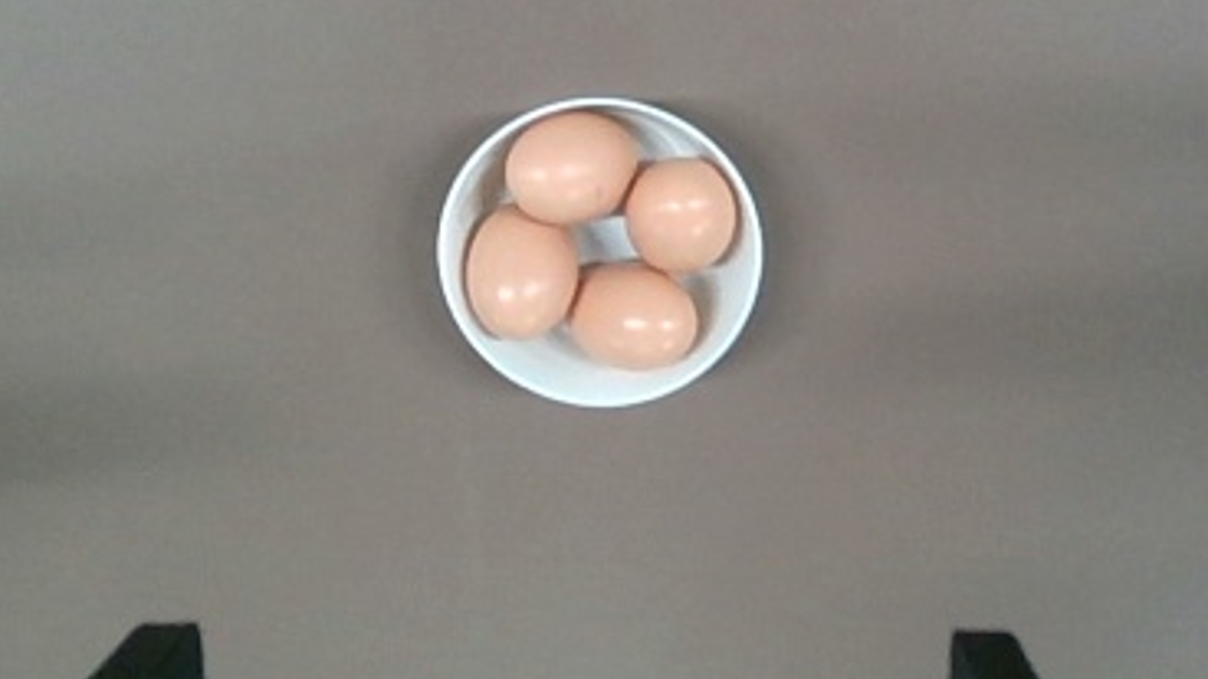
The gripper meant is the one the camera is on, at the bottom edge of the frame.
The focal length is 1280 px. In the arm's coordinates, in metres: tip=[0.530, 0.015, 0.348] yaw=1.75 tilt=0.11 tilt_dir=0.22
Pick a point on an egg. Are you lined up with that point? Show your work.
Egg: pixel (572, 165)
Spot straight below the gripper: (628, 164)
Error right in the image ≈ -0.020 m
Error up in the image ≈ 0.002 m
Image right, in the arm's axes = (cos(yaw), sin(yaw)) = (cos(1.75), sin(1.75)) = (-0.178, 0.984)
Image up, in the arm's axes = (-sin(yaw), cos(yaw)) = (-0.984, -0.178)
Move = error right × image right + error up × image up = -0.020 × (-0.178, 0.984) + 0.002 × (-0.984, -0.178) = (0.002, -0.020) m
Goal = tip + move = (0.530, 0.015) + (0.002, -0.020) = (0.532, -0.005) m
Distance to move = √(0.002² + (-0.020)²) = 0.02010 m
Lined up (within 0.02 m)? 0.02010 ≥ 0.02, so no
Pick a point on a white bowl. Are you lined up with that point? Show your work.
White bowl: pixel (549, 369)
Spot straight below the gripper: (628, 164)
Error right in the image ≈ -0.032 m
Error up in the image ≈ -0.080 m
Image right, in the arm's axes = (cos(yaw), sin(yaw)) = (cos(1.75), sin(1.75)) = (-0.178, 0.984)
Image up, in the arm's axes = (-sin(yaw), cos(yaw)) = (-0.984, -0.178)
Move = error right × image right + error up × image up = -0.032 × (-0.178, 0.984) + (-0.080) × (-0.984, -0.178) = (0.084, -0.017) m
Goal = tip + move = (0.530, 0.015) + (0.084, -0.017) = (0.614, -0.002) m
Distance to move = √(0.084² + (-0.017)²) = 0.086 m
Lined up (within 0.02 m)? 0.086 ≥ 0.02, so no
